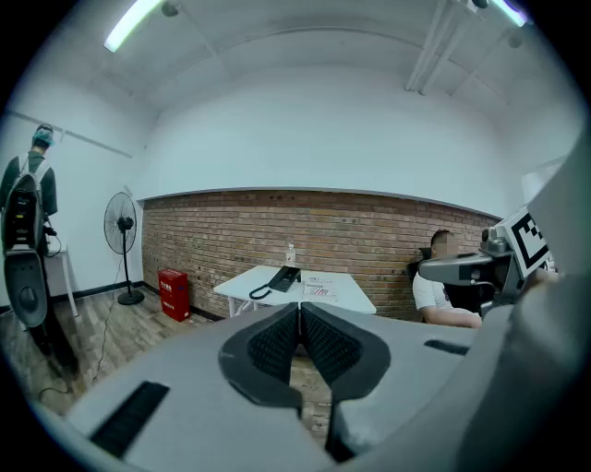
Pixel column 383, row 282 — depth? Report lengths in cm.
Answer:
107.4 centimetres.
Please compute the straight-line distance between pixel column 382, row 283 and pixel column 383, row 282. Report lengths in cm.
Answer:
1.2 centimetres.
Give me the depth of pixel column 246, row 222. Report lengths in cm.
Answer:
127.6 centimetres.
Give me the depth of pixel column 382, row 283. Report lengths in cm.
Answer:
107.5 centimetres.
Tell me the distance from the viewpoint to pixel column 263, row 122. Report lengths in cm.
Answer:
111.0 centimetres.
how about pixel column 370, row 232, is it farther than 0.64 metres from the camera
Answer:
Yes.
